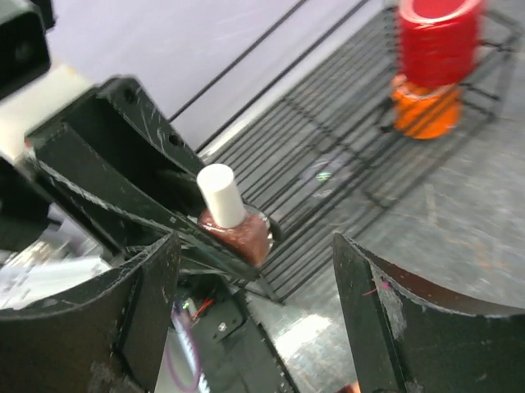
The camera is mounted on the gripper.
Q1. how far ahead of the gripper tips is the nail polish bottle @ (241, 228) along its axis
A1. 0.013 metres

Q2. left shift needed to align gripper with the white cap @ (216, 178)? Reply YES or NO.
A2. YES

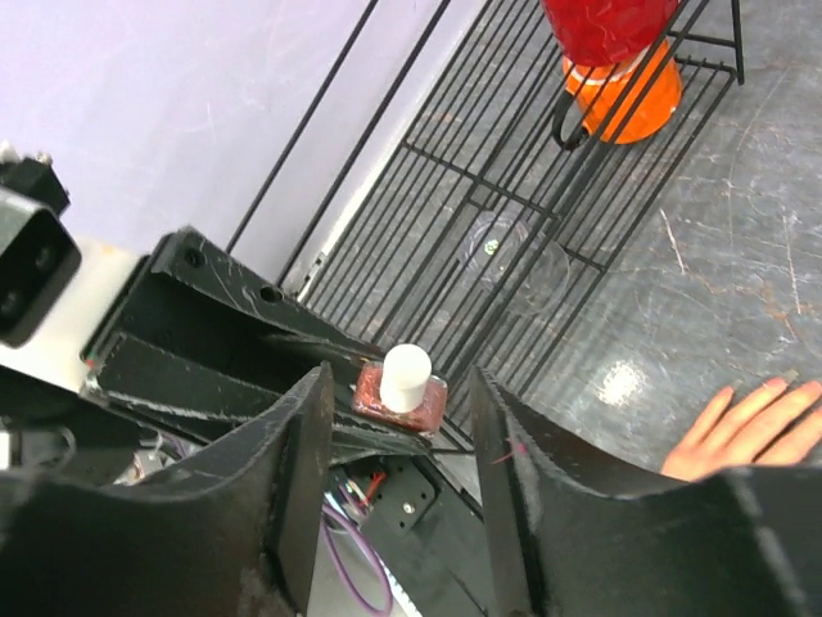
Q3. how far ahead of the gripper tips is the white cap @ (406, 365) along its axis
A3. 0.019 metres

